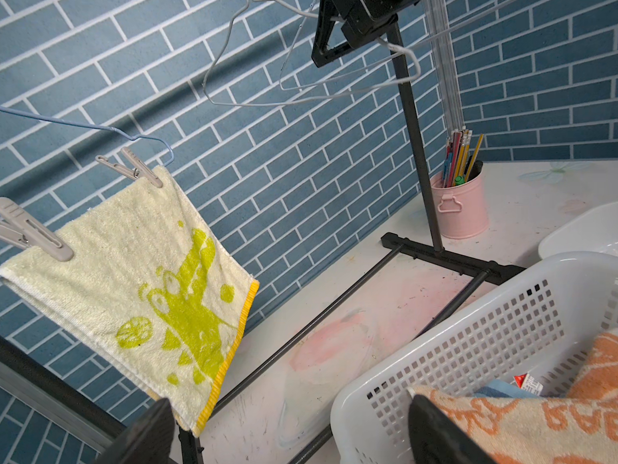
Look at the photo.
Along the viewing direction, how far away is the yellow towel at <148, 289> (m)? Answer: 0.28
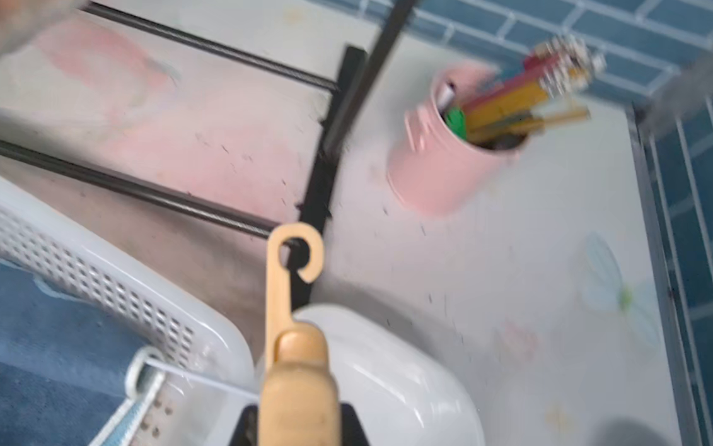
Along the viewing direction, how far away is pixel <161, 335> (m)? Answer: 0.29
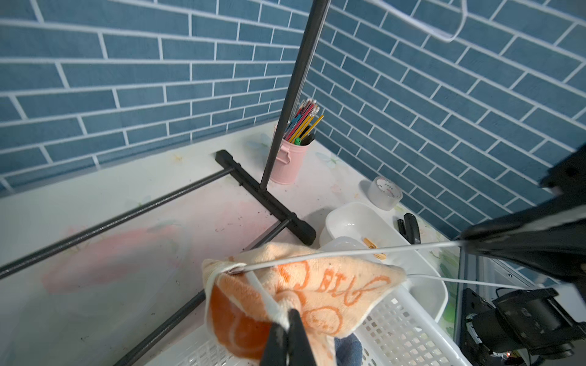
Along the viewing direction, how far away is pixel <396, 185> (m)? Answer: 0.63
